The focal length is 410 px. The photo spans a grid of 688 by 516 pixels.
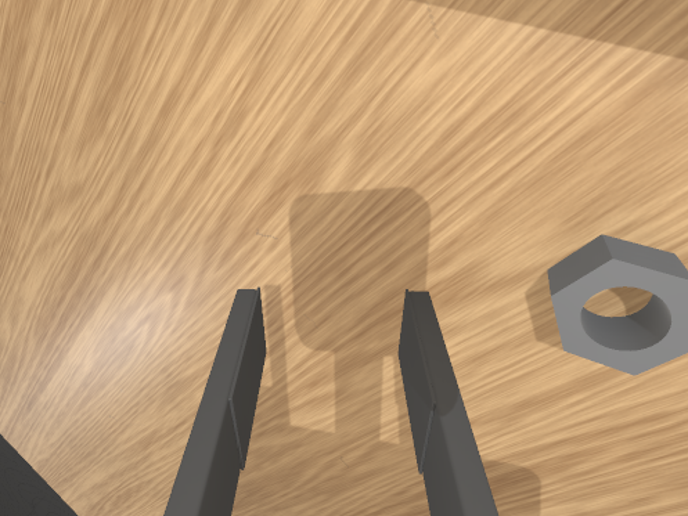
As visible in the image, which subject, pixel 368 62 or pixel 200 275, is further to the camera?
pixel 200 275

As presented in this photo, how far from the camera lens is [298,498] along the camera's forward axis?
19.4cm

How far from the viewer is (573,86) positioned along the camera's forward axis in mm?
89

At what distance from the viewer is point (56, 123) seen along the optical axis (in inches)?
5.85

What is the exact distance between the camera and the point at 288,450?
18.2 centimetres

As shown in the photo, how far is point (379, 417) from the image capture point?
6.03 inches

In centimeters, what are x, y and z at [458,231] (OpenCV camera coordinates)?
(3.1, -0.7, 11.2)

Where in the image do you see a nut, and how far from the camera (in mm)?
(634,331), 101 mm

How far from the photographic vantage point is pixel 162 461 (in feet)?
0.747

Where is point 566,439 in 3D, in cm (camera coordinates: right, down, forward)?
(6.5, 5.3, 12.9)

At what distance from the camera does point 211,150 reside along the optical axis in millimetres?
129

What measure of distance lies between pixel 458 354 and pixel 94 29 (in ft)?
0.505

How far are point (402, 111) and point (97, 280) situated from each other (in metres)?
0.154

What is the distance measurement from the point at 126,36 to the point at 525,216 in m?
0.128

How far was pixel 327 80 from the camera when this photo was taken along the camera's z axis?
0.349 feet

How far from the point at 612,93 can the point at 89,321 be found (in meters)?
0.220
